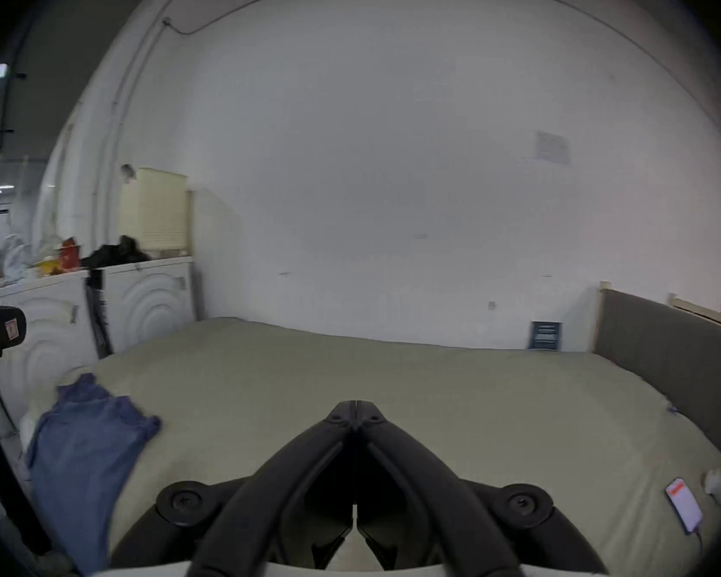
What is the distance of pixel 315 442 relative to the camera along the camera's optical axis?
73mm

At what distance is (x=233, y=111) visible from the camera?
1.17 m

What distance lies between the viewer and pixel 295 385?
64.2cm

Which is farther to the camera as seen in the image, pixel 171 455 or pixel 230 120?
pixel 230 120

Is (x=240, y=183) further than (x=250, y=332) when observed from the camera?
Yes

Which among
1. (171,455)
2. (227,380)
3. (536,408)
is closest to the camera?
(171,455)

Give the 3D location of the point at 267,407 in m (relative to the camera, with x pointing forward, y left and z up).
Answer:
(0.527, 0.229, -0.291)

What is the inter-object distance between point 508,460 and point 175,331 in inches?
54.84

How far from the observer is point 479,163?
35.54 inches

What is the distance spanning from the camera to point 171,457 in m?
0.30

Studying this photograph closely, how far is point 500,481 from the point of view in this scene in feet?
0.99

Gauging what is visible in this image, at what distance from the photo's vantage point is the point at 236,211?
4.117 ft

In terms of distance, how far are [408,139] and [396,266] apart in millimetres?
588

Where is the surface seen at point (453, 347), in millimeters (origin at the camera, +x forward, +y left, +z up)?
(1033, -423, -263)

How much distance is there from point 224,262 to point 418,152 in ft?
4.00

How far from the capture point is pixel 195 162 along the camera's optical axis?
1.28 meters

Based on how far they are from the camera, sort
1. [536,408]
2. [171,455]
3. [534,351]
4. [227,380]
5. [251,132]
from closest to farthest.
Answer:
1. [171,455]
2. [536,408]
3. [227,380]
4. [534,351]
5. [251,132]

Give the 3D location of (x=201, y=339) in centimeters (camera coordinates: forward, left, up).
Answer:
(89.5, 68.4, -21.5)

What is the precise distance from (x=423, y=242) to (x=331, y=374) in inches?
25.83

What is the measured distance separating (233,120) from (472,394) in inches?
73.32

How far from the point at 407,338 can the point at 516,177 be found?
0.89 metres

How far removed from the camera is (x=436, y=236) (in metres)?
1.00
